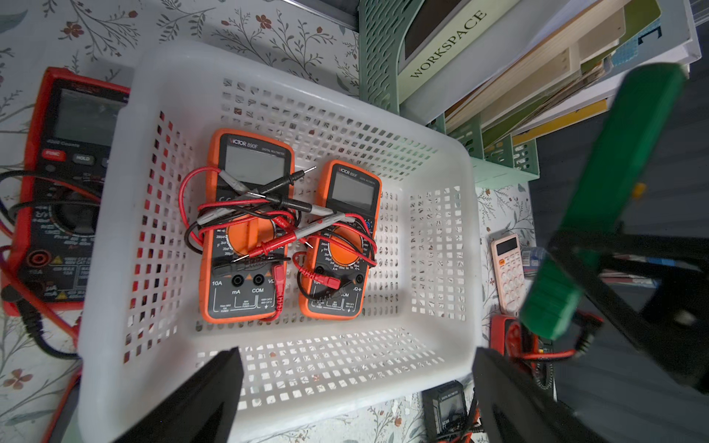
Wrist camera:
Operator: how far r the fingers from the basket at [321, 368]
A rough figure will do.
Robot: Something like 17 centimetres.
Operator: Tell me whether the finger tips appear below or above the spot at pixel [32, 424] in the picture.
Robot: The finger tips appear above the spot at pixel [32, 424] in the picture.
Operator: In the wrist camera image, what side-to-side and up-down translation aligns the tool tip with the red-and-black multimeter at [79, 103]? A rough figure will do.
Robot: 21 centimetres left and 8 centimetres up, roughly.
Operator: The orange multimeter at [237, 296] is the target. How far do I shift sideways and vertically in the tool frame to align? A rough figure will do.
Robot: In the gripper's frame, pointing the fingers straight at the orange multimeter at [237, 296] calls for a shift of 11 centimetres left and 8 centimetres down.
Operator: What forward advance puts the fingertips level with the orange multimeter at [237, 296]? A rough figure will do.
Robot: It's 12 centimetres.
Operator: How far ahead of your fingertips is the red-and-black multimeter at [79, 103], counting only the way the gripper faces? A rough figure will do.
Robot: 15 centimetres along the approach axis.
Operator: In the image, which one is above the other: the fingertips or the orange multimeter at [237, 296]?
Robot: In the image, the orange multimeter at [237, 296] is above the fingertips.
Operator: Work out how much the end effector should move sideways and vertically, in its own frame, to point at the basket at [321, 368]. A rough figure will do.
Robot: To line the gripper up with the basket at [321, 368] in its own frame, it should move 3 centimetres left and 14 centimetres down.
